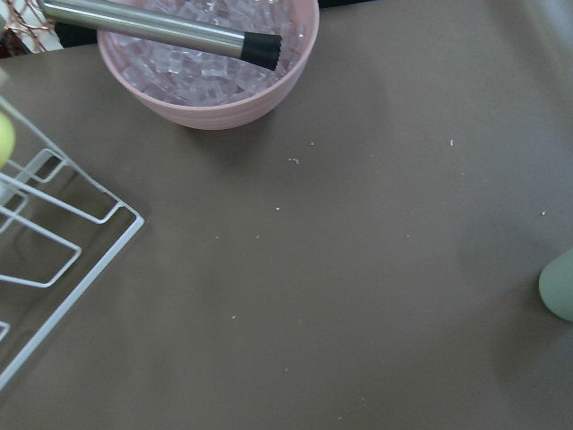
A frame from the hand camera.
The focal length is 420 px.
Depth estimate for the spot at pixel <320, 34>, please. Reply in plain English.
Answer: I'd say 0.492 m.
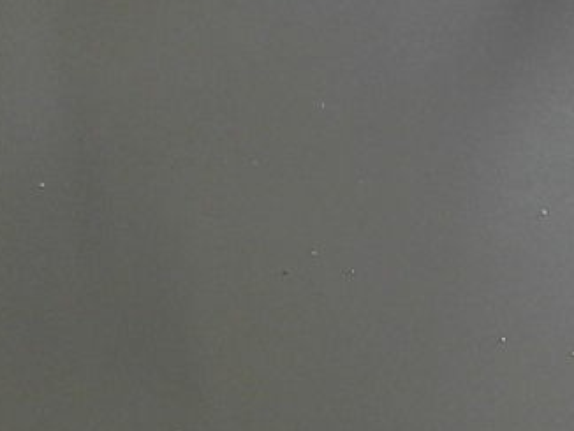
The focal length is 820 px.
Depth estimate for the spot at pixel <546, 171>, please. Reply in plain English.
Answer: I'd say 0.346 m.
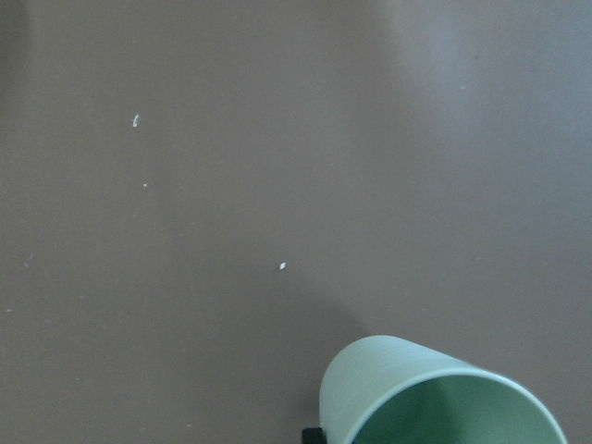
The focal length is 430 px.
Depth estimate for the spot at pixel <198, 141>, please. Reply in plain English.
Answer: I'd say 0.261 m.
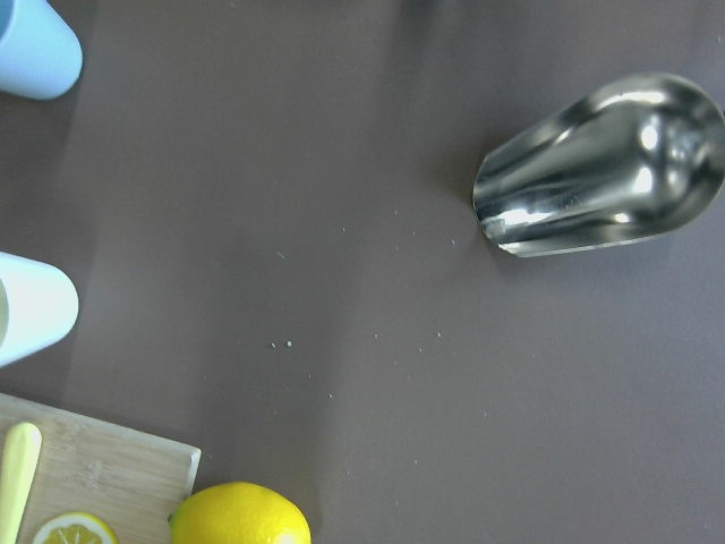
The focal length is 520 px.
Depth estimate for the spot at pixel <101, 305>, please. Reply in plain English.
Answer: I'd say 0.366 m.
